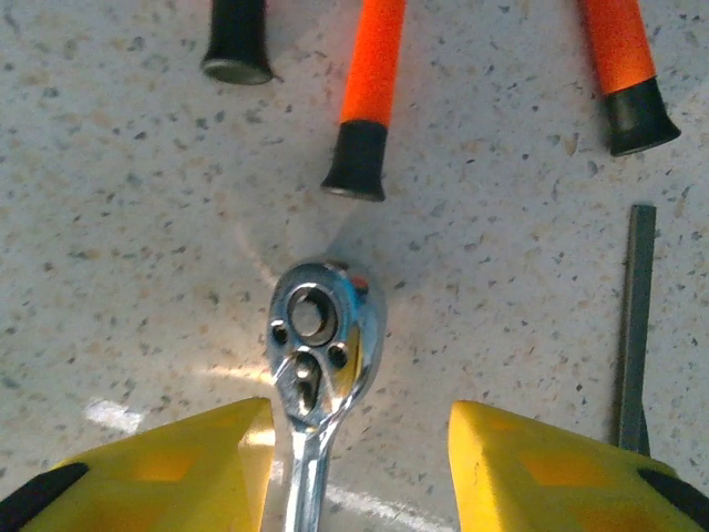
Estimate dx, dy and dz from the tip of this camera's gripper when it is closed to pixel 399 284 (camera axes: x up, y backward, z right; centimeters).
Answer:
(2.9, -2.6, 1.1)

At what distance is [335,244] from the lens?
0.11m

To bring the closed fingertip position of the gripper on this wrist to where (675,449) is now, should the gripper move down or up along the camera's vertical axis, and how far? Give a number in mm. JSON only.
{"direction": "down", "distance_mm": 27}

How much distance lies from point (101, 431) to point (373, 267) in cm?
8.5

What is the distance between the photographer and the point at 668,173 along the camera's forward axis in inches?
4.87

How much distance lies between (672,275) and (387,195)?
92 millimetres

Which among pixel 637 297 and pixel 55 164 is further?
pixel 637 297

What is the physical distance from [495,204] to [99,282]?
106 millimetres

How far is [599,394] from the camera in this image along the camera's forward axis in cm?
13.3

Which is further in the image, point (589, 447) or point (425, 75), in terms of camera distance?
point (425, 75)

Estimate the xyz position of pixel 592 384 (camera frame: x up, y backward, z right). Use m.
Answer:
(-0.037, -0.132, 0.074)

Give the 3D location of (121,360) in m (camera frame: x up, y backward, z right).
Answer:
(-0.025, -0.112, -0.061)

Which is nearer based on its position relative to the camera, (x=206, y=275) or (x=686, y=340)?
(x=206, y=275)

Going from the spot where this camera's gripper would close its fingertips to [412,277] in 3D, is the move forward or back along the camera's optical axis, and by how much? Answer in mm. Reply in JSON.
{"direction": "forward", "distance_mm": 26}

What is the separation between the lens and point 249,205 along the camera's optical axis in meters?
0.11

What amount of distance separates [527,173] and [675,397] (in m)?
0.09

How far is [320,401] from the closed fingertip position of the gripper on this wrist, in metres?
0.01

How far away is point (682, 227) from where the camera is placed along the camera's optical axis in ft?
0.42

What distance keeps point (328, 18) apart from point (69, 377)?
0.11 metres

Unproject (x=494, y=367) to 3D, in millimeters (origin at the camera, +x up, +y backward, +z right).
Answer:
(-30, -127, 41)

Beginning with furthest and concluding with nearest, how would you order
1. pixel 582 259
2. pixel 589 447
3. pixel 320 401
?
pixel 582 259, pixel 320 401, pixel 589 447

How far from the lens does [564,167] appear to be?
0.391 ft

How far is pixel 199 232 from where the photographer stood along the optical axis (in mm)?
109

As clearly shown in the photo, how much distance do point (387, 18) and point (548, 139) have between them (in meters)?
0.05

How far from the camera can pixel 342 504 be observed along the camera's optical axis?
12.8 cm

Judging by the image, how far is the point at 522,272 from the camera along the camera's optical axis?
0.403 feet

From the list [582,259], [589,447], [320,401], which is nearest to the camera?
[589,447]
